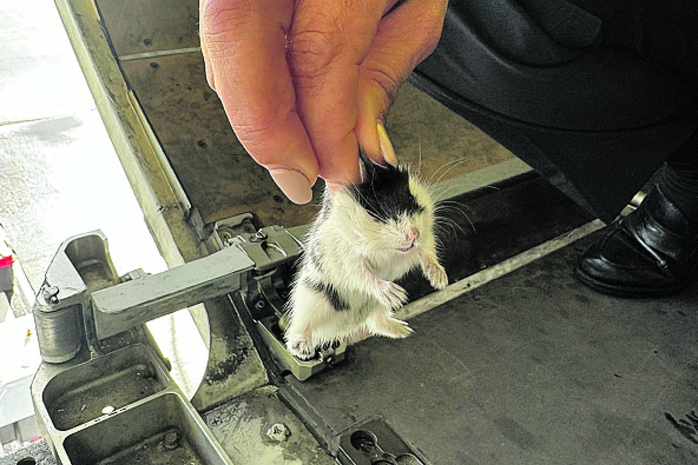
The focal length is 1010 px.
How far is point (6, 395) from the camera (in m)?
0.588
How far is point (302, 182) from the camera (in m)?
0.412
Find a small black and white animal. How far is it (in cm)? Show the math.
Pixel: (362, 261)
Edge pixels: (305, 358), (412, 176)
Span in pixels = √((412 − 305)² + (358 − 176)²) = 211 px
Real span ≈ 9.7 cm
Distance from the camera = focal length × real span / span in pixels = 1010 × 9.7 / 211 = 46.4 cm
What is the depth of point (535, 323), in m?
0.589
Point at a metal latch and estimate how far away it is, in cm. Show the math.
Pixel: (273, 288)
Edge pixels: (244, 215), (308, 377)
Span in pixels = √((308 − 244)² + (377 − 215)²) = 174 px
Real span ≈ 9.4 cm
Distance from the camera = focal length × real span / span in pixels = 1010 × 9.4 / 174 = 54.6 cm
